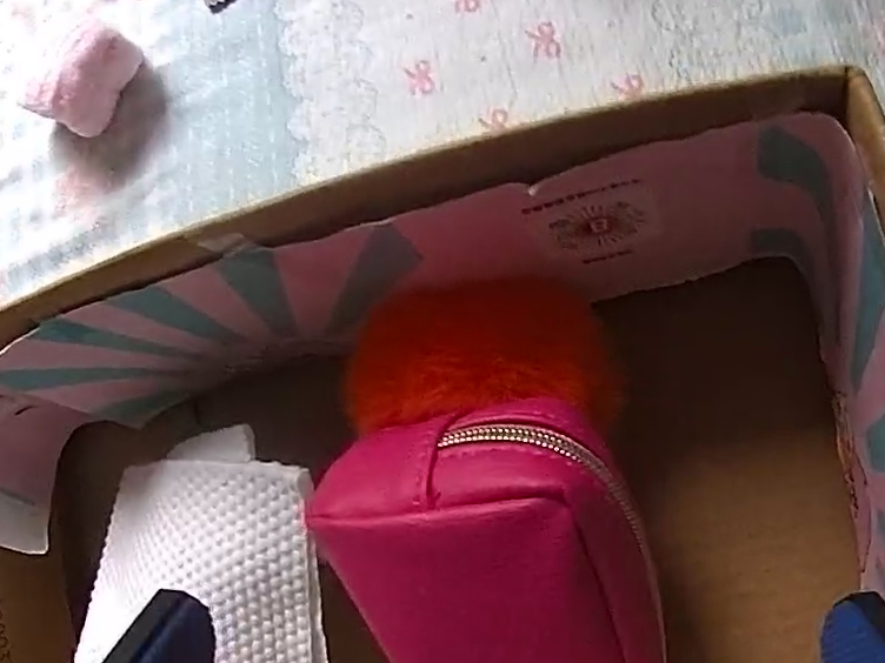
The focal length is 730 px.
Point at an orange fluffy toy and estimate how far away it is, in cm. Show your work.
Pixel: (476, 345)
Edge pixels: (348, 360), (612, 351)
Size in the image = √((612 - 348)² + (360 - 351)²) = 264 px
Real size ≈ 6.7 cm
Distance = focal length × real size / size in the image = 730 × 6.7 / 264 = 18.5 cm
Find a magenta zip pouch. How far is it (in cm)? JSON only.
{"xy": [511, 593], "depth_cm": 14.3}
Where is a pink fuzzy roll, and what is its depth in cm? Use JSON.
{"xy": [86, 74], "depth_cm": 24.5}
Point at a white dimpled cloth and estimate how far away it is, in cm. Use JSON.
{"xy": [228, 543], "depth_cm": 19.0}
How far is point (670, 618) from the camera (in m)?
0.20
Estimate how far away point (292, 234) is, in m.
0.15
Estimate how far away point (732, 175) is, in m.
0.14
